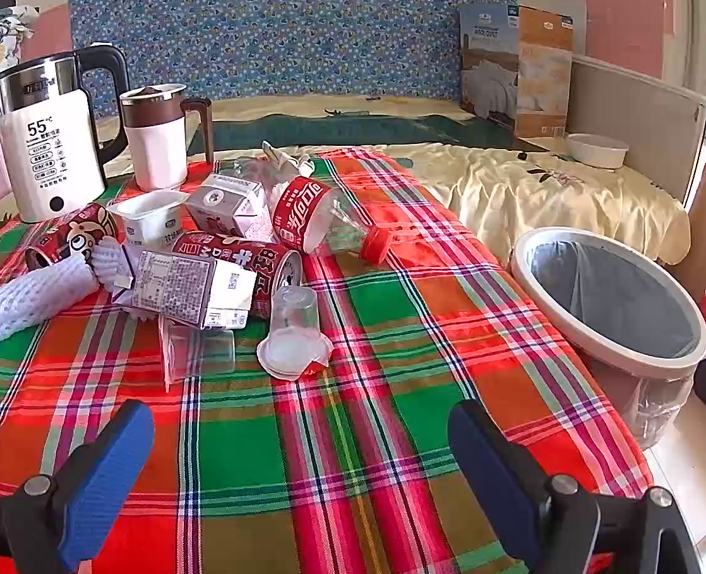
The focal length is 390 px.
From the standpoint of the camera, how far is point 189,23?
1176 mm

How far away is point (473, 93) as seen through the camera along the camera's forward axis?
4.756 feet

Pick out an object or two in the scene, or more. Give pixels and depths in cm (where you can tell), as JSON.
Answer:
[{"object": "flattened milk carton", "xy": [194, 291], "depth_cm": 18.5}, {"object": "tipped clear plastic cup", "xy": [294, 332]}, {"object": "red can", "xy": [243, 262]}, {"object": "white foam net sleeve", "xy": [36, 295]}, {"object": "plaid tablecloth", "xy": [243, 459], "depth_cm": 17.3}, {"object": "clear wrapper", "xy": [196, 354]}]

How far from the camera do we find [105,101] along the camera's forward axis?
1.258 metres

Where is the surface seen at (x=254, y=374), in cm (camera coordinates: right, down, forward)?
(-5.7, 5.2, 22.1)

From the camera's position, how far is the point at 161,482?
0.506 ft

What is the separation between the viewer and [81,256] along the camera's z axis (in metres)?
0.248

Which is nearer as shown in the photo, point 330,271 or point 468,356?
point 468,356

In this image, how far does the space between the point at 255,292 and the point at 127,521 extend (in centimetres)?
15.4

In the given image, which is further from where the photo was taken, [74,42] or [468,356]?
[74,42]

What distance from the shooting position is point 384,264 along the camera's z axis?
12.81 inches

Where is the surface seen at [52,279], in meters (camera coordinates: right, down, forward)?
(-0.223, -0.007, 0.227)

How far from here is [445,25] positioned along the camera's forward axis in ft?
4.504

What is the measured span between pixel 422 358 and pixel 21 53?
60.96 inches

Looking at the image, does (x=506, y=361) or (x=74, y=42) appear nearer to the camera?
(x=506, y=361)

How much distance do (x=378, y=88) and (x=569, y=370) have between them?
155.4 cm

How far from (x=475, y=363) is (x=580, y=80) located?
154.5cm

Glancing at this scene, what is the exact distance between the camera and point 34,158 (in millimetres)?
342
